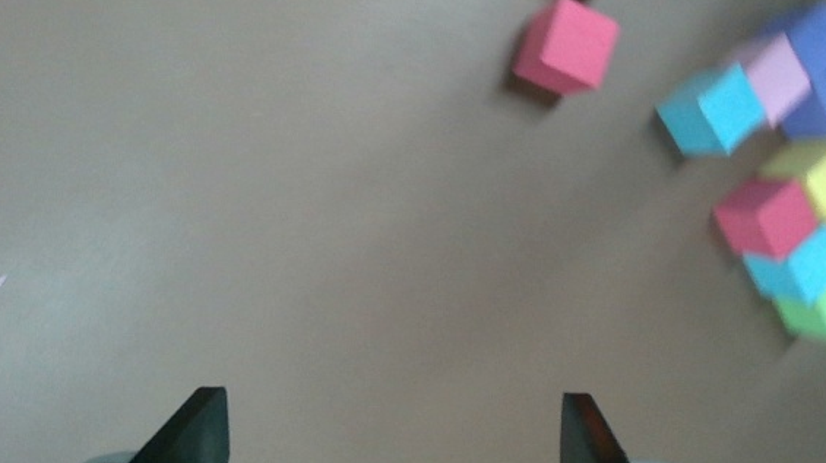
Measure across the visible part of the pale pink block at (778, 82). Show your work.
Actual span ≈ 8.1 cm
Edges: (751, 41), (795, 107)
Apparent span = √((795 − 751)² + (107 − 41)²) = 79 px
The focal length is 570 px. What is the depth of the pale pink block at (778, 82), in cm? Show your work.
Depth = focal length × actual span ÷ apparent span = 570 × 8.1 ÷ 79 = 58.4 cm
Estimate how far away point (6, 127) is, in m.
0.429
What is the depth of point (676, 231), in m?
0.602
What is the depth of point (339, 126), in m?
0.498
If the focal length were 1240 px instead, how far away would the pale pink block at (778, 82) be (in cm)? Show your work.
Depth = focal length × actual span ÷ apparent span = 1240 × 8.1 ÷ 79 = 127.1 cm
